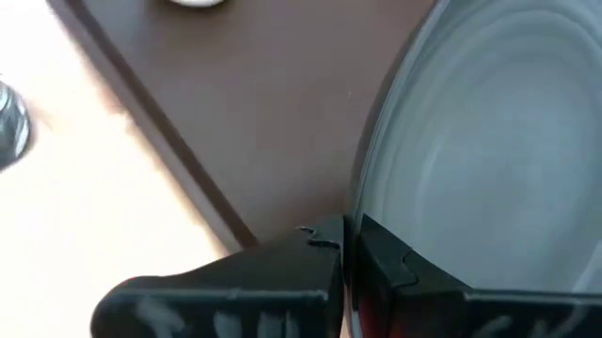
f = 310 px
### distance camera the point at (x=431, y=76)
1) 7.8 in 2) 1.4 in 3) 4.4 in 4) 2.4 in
3

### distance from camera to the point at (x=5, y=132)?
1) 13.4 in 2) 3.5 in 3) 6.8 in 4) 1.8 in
3

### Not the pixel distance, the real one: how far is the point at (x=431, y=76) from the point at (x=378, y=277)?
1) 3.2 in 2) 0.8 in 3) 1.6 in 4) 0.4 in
1

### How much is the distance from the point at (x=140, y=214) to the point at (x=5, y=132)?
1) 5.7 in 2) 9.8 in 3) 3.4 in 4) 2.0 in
3

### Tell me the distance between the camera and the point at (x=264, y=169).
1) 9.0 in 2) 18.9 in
1

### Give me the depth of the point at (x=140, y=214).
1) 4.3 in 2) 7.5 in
2

